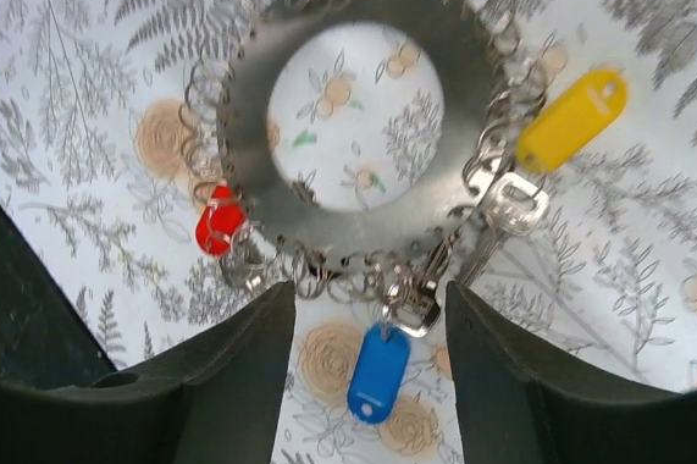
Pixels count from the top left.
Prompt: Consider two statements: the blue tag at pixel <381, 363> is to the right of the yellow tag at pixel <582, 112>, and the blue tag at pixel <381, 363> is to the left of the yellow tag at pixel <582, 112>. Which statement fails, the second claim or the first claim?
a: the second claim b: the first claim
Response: b

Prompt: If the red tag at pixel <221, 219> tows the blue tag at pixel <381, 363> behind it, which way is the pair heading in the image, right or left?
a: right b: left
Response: b

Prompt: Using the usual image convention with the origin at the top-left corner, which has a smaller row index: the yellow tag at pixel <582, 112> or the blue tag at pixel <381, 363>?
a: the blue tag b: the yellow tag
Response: b

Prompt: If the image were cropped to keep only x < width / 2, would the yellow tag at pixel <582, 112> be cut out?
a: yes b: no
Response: a

